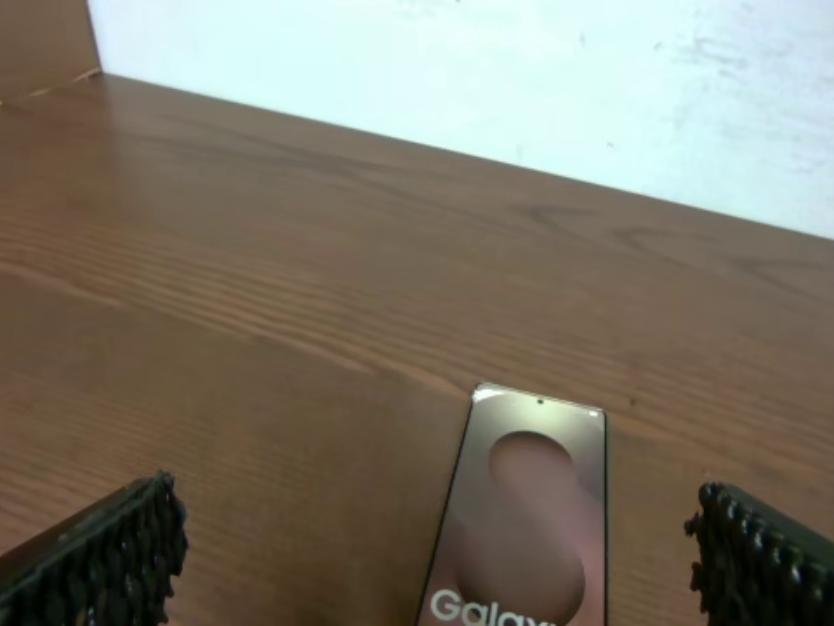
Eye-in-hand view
**Would a 4 centimetres advance of the TCP along its approach vector fall short of the phone at column 518, row 572?**
Yep

**Does the phone at column 518, row 572 lie on the left-hand or right-hand side of the gripper?**
Right

**In the wrist cam view, is the phone at column 518, row 572 up or down from where the gripper points, and by how much?**
Down: 13.9 centimetres

